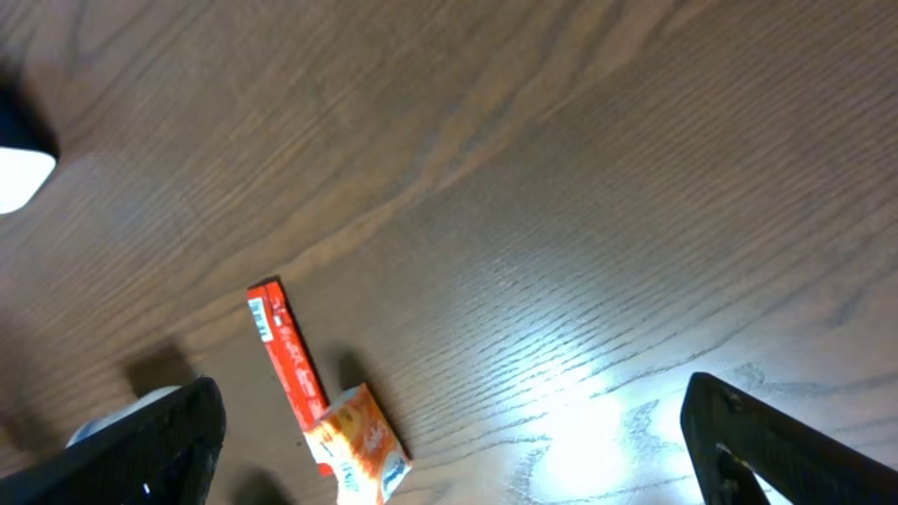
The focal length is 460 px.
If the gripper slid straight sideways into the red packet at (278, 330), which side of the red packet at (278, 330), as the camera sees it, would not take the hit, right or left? left
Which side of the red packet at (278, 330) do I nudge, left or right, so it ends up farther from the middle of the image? right
